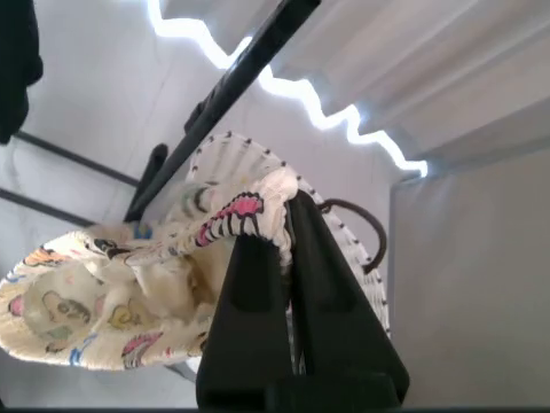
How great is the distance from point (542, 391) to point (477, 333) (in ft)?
0.61

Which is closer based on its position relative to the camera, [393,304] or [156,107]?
[156,107]

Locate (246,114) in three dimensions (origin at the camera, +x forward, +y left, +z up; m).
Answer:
(1.148, 0.091, 0.287)

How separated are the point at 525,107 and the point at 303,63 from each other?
58.0cm

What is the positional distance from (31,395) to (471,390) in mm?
1047

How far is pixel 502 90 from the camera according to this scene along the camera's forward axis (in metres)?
0.94

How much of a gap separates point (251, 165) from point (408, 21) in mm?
523

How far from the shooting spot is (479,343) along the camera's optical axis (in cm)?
103.2

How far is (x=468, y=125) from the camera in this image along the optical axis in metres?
1.09

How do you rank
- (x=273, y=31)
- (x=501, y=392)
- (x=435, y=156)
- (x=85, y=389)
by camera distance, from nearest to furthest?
(x=273, y=31) → (x=85, y=389) → (x=501, y=392) → (x=435, y=156)

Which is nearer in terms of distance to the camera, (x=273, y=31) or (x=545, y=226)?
(x=273, y=31)

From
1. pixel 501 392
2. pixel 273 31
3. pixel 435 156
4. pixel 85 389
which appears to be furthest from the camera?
pixel 435 156

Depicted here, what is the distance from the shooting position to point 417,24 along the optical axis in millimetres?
851

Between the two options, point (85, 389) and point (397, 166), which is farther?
point (397, 166)

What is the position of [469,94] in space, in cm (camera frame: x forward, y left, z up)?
(98.6, -49.5, 28.8)

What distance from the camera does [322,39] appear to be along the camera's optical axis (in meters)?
0.98

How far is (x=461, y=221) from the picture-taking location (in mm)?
1216

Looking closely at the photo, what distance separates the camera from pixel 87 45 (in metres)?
0.90

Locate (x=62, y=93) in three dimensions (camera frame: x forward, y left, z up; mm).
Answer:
(863, 522, 277)

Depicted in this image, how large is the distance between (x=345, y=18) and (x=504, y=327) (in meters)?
0.88

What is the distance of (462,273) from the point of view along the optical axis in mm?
1147

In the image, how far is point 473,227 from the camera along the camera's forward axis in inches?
46.34

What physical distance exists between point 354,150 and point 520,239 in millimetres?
558
